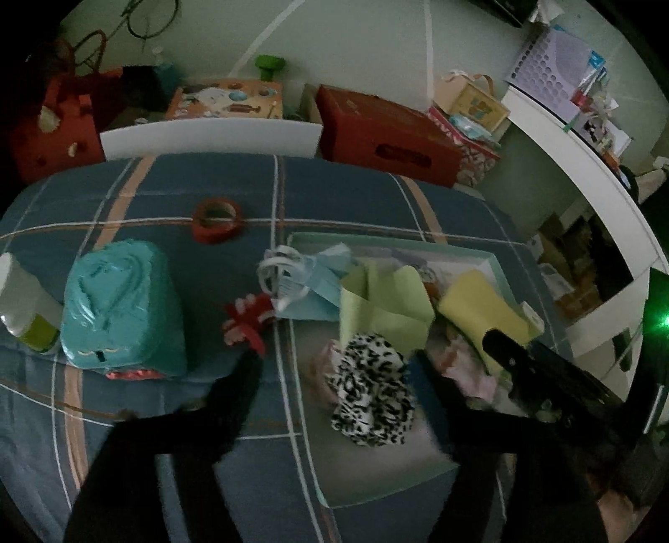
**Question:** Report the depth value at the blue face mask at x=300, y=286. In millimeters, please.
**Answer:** 188 mm

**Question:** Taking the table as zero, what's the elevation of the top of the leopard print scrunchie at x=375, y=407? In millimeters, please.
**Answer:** 64 mm

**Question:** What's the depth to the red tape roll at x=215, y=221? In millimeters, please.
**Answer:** 253 mm

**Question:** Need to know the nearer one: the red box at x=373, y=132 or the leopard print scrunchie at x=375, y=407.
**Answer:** the leopard print scrunchie

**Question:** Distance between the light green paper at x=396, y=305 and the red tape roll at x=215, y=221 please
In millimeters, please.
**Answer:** 206 mm

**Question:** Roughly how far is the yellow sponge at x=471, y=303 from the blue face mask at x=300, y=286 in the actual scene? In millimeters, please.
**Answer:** 150 mm

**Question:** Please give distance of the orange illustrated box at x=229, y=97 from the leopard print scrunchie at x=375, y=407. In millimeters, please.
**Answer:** 545 mm

